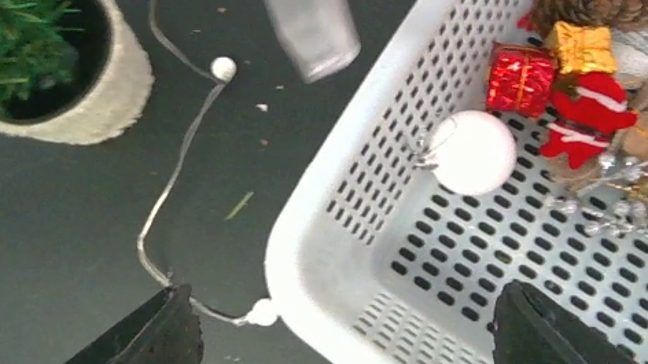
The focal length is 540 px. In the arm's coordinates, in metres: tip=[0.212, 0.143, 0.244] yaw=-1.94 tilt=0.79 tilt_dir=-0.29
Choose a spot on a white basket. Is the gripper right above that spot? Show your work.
White basket: at (390, 267)
Spot straight below the gripper: (375, 312)
Gap right in the image: about 0.007 m
Gap up in the image: about 0.025 m
Image right, in the arm's axes = (cos(yaw), sin(yaw)) = (cos(-1.94), sin(-1.94)) = (-0.361, -0.933)
Image up, in the arm's axes = (-sin(yaw), cos(yaw)) = (0.933, -0.361)
Move = gap right * image right + gap up * image up = 0.007 * (-0.361, -0.933) + 0.025 * (0.933, -0.361) = (0.021, -0.016) m
New position = tip + move = (0.212, 0.143) + (0.021, -0.016) = (0.233, 0.127) m
Distance to move = sqrt(0.021^2 + (-0.016)^2) = 0.026 m
Lined up (within 0.02 m)? 0.026 >= 0.02, so no
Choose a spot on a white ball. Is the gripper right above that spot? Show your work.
White ball: at (472, 154)
Spot straight below the gripper: (375, 312)
Gap right in the image: about 0.053 m
Gap up in the image: about 0.081 m
Image right, in the arm's axes = (cos(yaw), sin(yaw)) = (cos(-1.94), sin(-1.94)) = (-0.361, -0.933)
Image up, in the arm's axes = (-sin(yaw), cos(yaw)) = (0.933, -0.361)
Move = gap right * image right + gap up * image up = 0.053 * (-0.361, -0.933) + 0.081 * (0.933, -0.361) = (0.056, -0.079) m
New position = tip + move = (0.212, 0.143) + (0.056, -0.079) = (0.268, 0.064) m
Distance to move = sqrt(0.056^2 + (-0.079)^2) = 0.097 m
Lined up (within 0.02 m)? 0.097 >= 0.02, so no
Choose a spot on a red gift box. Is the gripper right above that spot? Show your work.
Red gift box: at (522, 69)
Spot straight below the gripper: (375, 312)
Gap right in the image: about 0.085 m
Gap up in the image: about 0.130 m
Image right, in the arm's axes = (cos(yaw), sin(yaw)) = (cos(-1.94), sin(-1.94)) = (-0.361, -0.933)
Image up, in the arm's axes = (-sin(yaw), cos(yaw)) = (0.933, -0.361)
Move = gap right * image right + gap up * image up = 0.085 * (-0.361, -0.933) + 0.130 * (0.933, -0.361) = (0.091, -0.126) m
New position = tip + move = (0.212, 0.143) + (0.091, -0.126) = (0.303, 0.017) m
Distance to move = sqrt(0.091^2 + (-0.126)^2) = 0.155 m
Lined up (within 0.02 m)? 0.155 >= 0.02, so no
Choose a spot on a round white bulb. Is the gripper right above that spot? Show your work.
Round white bulb: at (223, 67)
Spot straight below the gripper: (375, 312)
Gap right in the image: about -0.105 m
Gap up in the image: about 0.161 m
Image right, in the arm's axes = (cos(yaw), sin(yaw)) = (cos(-1.94), sin(-1.94)) = (-0.361, -0.933)
Image up, in the arm's axes = (-sin(yaw), cos(yaw)) = (0.933, -0.361)
Move = gap right * image right + gap up * image up = -0.105 * (-0.361, -0.933) + 0.161 * (0.933, -0.361) = (0.188, 0.040) m
New position = tip + move = (0.212, 0.143) + (0.188, 0.040) = (0.400, 0.183) m
Distance to move = sqrt(0.188^2 + 0.040^2) = 0.192 m
Lined up (within 0.02 m)? 0.192 >= 0.02, so no
